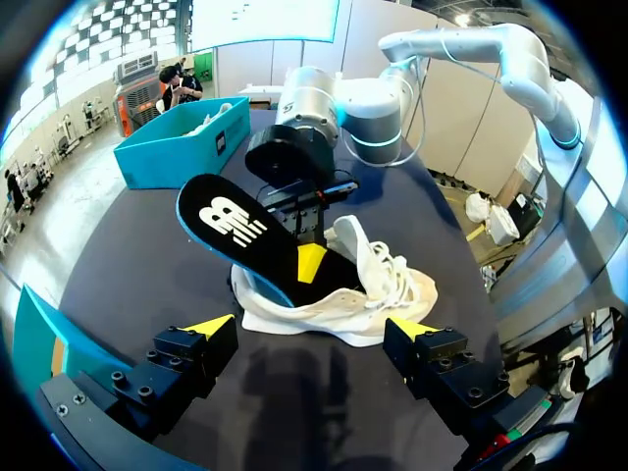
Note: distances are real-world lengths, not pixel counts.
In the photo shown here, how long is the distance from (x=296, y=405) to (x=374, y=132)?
16.45 inches

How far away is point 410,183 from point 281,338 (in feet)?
1.737

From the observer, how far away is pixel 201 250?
329mm

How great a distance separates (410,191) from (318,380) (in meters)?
0.501

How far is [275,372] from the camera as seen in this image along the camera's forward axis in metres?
0.225

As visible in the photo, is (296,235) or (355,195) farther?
(355,195)

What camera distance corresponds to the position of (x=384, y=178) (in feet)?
1.765

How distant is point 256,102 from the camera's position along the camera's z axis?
1.605 metres

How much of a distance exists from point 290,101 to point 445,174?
2.564 m

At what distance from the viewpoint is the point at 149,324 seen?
22.9cm

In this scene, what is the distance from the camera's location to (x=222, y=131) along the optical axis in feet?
1.436

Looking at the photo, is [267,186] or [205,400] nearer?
[205,400]

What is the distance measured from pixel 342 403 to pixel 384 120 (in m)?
0.412

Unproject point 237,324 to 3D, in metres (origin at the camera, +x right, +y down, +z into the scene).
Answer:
(-0.103, 0.117, 0.260)

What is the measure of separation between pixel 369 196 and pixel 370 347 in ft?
1.106

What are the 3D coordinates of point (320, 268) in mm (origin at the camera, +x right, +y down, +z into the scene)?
(9, 30, 220)

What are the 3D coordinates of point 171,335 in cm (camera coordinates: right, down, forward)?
(-5.9, 3.9, 6.5)

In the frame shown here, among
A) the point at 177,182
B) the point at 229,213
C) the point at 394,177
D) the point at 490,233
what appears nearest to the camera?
the point at 229,213

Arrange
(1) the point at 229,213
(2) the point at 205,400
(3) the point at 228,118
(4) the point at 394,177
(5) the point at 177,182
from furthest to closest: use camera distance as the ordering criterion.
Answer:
(4) the point at 394,177 > (3) the point at 228,118 > (5) the point at 177,182 > (2) the point at 205,400 > (1) the point at 229,213

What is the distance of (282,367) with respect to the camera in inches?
9.07

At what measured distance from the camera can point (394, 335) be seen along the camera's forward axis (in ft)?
0.310

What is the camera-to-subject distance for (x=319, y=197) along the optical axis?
0.223 meters
